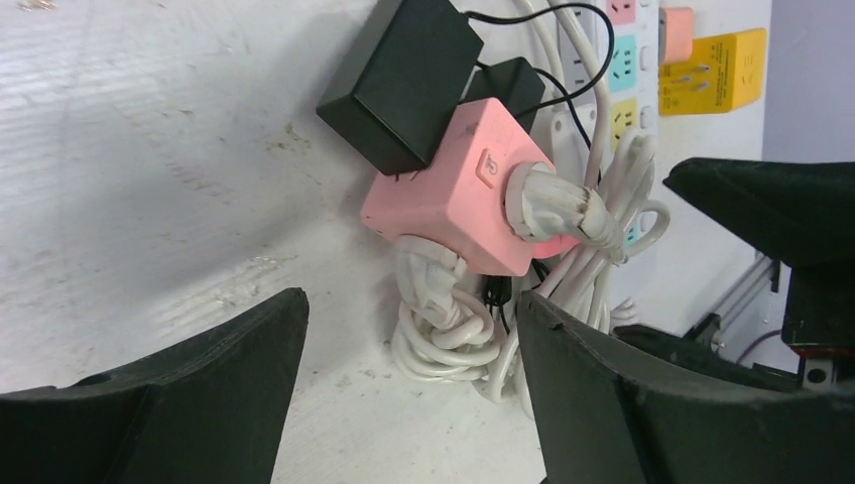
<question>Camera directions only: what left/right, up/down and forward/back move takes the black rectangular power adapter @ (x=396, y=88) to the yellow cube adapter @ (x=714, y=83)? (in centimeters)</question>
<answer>right 24.8 centimetres, then up 7.3 centimetres, then forward 18.4 centimetres</answer>
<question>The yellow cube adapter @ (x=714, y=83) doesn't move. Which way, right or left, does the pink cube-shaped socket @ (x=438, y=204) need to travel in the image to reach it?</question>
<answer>right</answer>
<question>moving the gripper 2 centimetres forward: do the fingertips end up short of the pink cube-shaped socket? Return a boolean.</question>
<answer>true</answer>
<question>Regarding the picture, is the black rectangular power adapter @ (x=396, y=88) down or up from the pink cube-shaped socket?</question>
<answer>up</answer>
